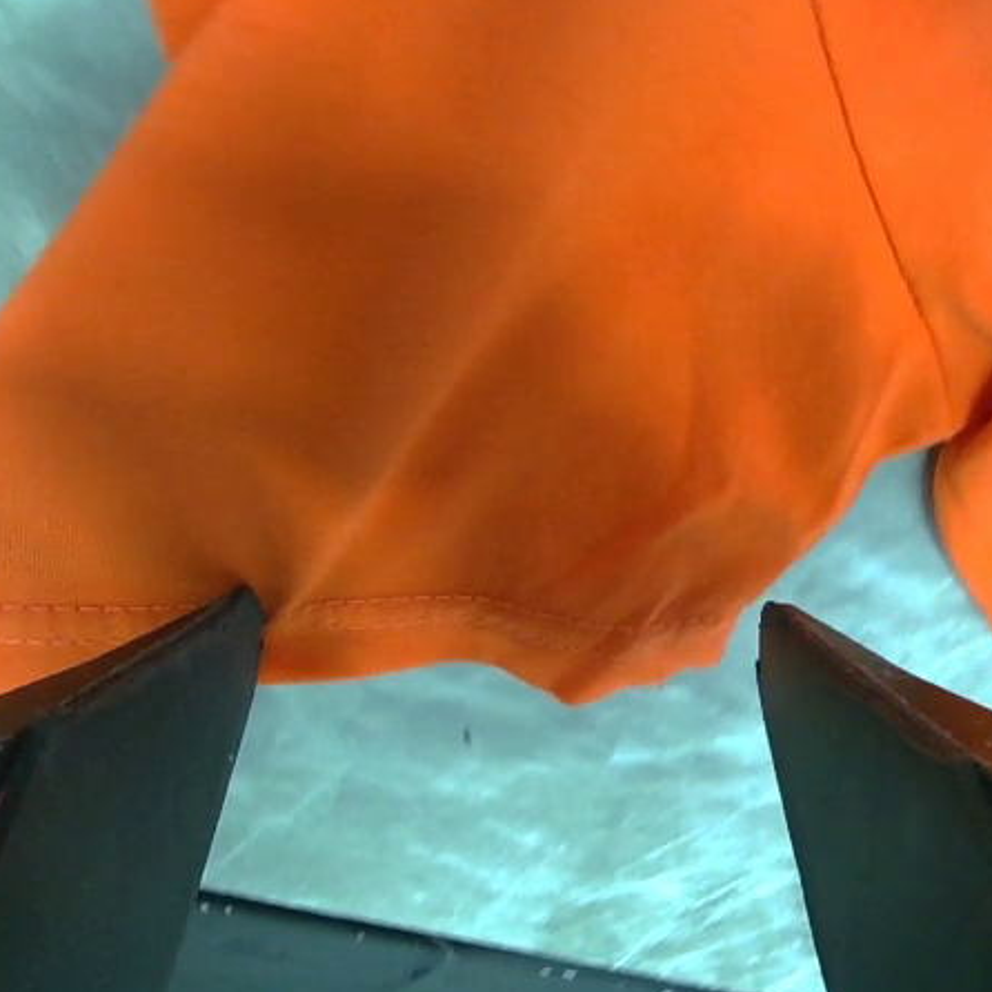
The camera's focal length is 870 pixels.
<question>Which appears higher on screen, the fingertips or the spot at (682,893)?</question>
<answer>The fingertips</answer>
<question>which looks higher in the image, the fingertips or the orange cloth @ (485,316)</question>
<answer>The orange cloth @ (485,316)</answer>
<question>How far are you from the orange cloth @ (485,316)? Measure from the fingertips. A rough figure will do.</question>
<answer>About 5 centimetres</answer>
